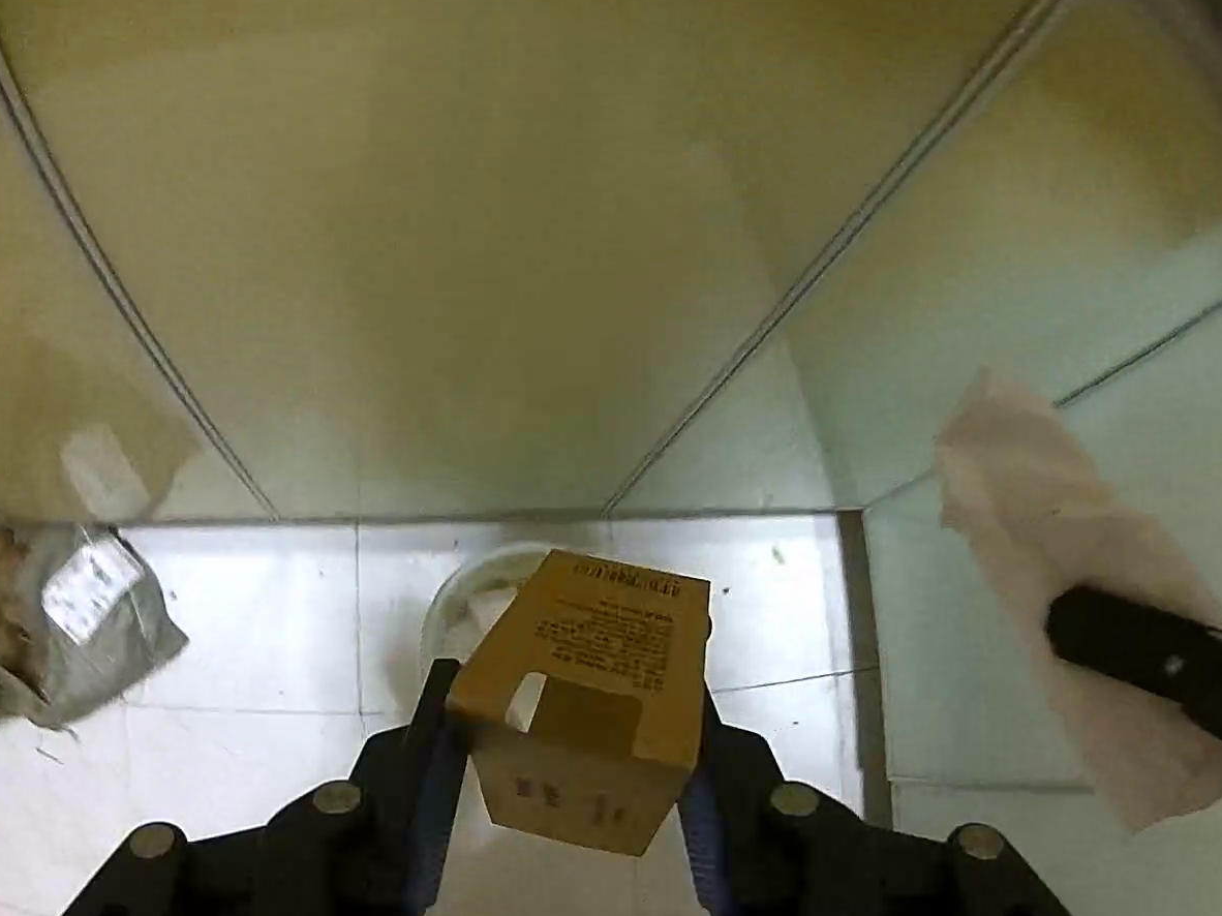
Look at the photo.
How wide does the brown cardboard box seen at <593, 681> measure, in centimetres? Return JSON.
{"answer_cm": 4.0}
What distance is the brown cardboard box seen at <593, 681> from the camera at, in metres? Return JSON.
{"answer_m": 0.102}
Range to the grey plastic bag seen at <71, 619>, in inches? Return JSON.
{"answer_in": 20.0}
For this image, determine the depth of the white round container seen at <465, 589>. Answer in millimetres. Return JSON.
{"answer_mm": 558}
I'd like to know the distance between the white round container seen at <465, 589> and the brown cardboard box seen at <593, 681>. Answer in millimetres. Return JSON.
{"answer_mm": 466}
